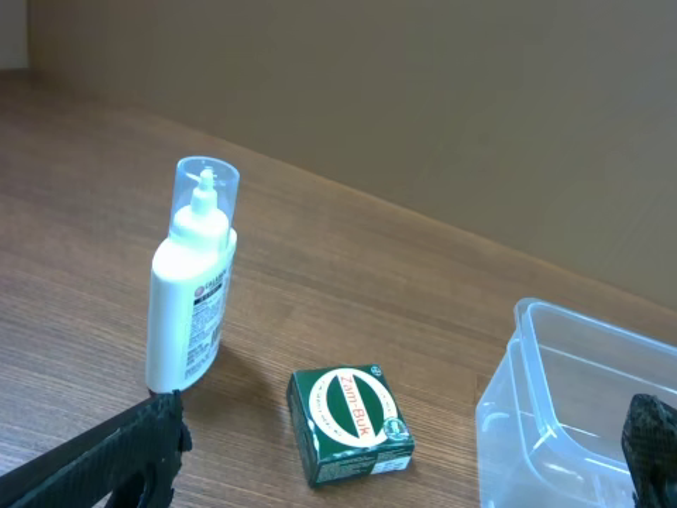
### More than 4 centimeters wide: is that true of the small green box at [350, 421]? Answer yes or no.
Yes

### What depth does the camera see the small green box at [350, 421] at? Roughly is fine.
27 centimeters

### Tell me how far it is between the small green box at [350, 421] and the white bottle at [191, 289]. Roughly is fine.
12 centimeters

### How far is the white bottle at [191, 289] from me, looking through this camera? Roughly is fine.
23 centimeters

